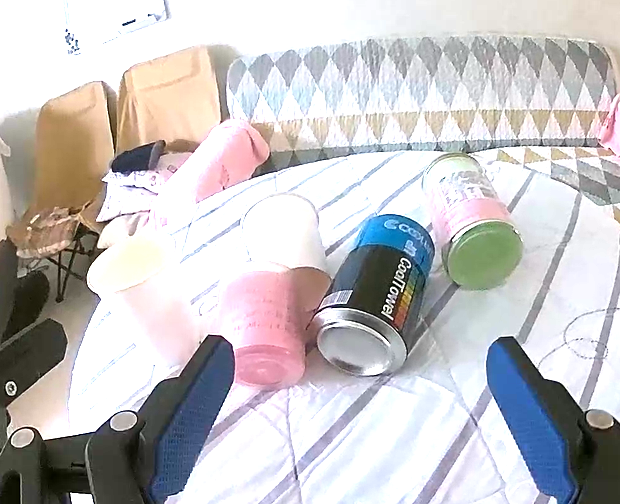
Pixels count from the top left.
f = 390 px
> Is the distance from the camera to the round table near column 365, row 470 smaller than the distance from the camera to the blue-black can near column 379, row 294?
Yep
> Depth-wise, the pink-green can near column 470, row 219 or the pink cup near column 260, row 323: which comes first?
The pink cup
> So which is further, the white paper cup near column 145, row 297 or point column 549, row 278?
Point column 549, row 278
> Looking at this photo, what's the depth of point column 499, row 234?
Approx. 26.3 cm
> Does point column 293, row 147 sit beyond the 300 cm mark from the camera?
Nope
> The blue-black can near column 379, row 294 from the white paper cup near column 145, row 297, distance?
Approx. 15.3 cm
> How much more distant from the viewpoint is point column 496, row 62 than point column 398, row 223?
Approx. 91.1 cm
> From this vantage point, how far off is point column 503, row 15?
Approx. 121.2 cm
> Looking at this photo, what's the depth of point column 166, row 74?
Approx. 144.1 cm
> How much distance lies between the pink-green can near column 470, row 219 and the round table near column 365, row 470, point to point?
Approx. 18.9 cm
